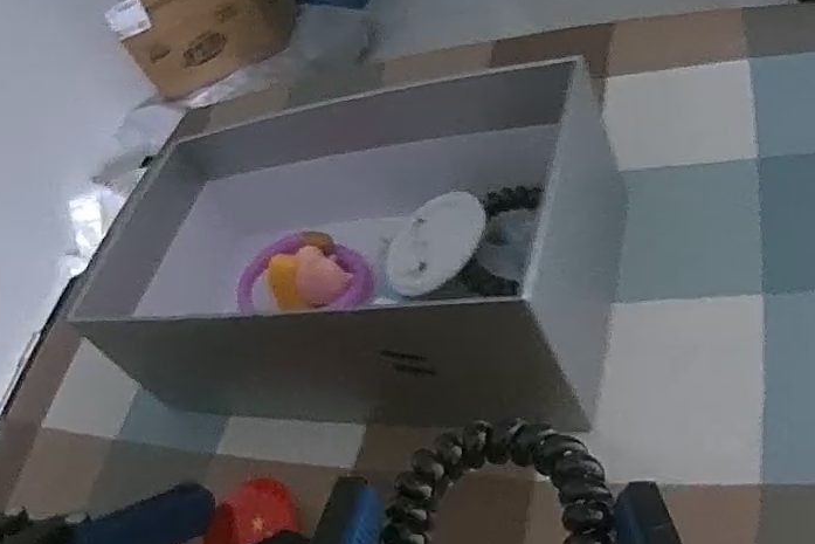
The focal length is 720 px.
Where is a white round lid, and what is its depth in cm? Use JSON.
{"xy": [435, 241], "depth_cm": 24.4}
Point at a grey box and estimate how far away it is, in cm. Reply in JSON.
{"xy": [143, 277], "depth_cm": 26.5}
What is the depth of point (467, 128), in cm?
24.6
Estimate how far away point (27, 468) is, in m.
0.285
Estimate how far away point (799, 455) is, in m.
0.178
